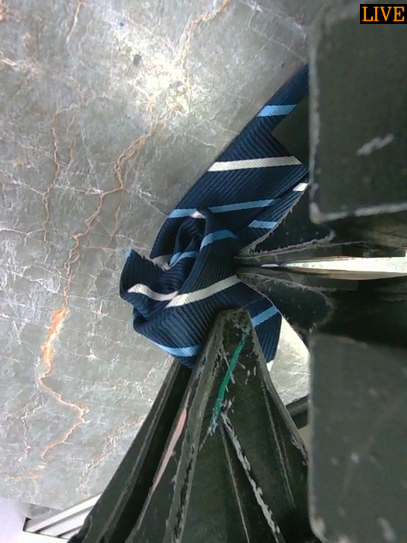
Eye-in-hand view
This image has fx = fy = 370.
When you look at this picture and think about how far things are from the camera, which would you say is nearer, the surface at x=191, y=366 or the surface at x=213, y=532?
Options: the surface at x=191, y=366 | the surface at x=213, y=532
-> the surface at x=213, y=532
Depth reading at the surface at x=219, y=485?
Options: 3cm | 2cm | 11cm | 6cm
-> 11cm
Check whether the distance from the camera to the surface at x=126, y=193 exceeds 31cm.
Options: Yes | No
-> No
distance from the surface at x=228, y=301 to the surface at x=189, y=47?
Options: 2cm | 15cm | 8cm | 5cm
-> 8cm
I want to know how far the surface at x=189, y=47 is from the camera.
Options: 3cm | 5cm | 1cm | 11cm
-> 11cm
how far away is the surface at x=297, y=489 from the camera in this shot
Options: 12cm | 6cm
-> 12cm
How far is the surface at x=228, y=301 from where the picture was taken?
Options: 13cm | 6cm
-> 13cm
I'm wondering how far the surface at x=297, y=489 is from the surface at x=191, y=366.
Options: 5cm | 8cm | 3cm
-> 5cm
